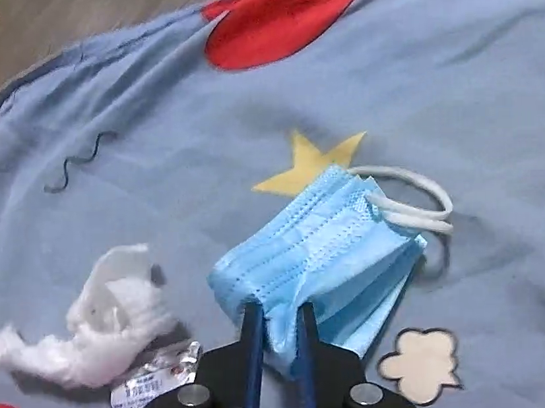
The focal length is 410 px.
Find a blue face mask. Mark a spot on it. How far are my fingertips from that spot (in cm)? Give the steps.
Where the fingertips would meet: pixel (282, 332), depth ≈ 12.9 cm
Blue face mask: pixel (334, 251), depth ≈ 14.0 cm
Ahead = object depth - fingertip depth = 14.0 - 12.9 = 1.1 cm
Right of the fingertips ≈ 1.8 cm
Down from the fingertips ≈ -2.6 cm
Total distance = √(ahead² + right² + down²) = √(1.1² + 1.8² + (-2.6)²) = 3.3 cm
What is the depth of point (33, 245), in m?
0.219
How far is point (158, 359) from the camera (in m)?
0.165
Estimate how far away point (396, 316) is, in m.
0.150
